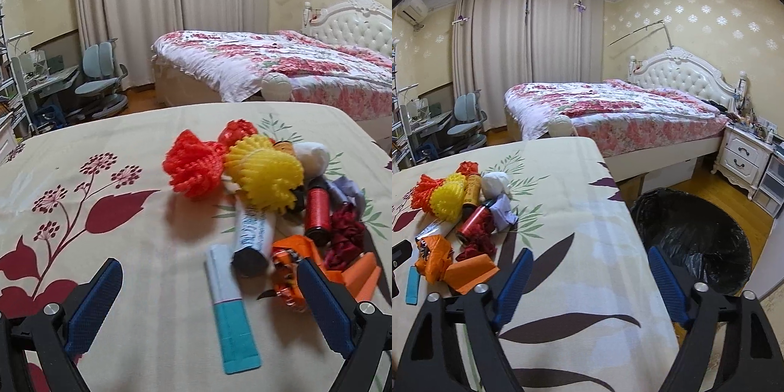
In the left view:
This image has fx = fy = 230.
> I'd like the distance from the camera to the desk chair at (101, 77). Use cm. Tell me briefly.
From the viewpoint of this photo, the desk chair at (101, 77) is 213.1 centimeters away.
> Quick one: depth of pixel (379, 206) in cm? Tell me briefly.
In this image, the depth of pixel (379, 206) is roughly 19.8 centimeters.
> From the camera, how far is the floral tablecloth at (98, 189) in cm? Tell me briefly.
The z-distance from the camera to the floral tablecloth at (98, 189) is 26.2 centimeters.
